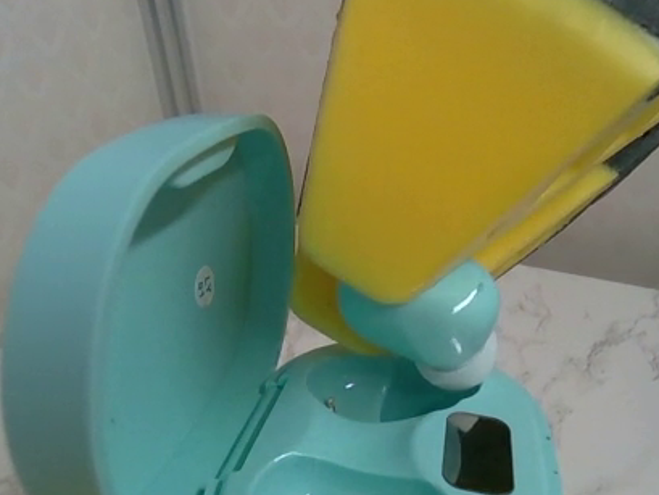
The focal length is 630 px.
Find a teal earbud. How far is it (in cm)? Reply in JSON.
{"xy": [424, 316], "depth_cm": 7.4}
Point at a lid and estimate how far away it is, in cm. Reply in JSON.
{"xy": [126, 324], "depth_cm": 6.3}
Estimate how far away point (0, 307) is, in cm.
61.2
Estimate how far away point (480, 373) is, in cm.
8.5
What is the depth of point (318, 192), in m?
0.07
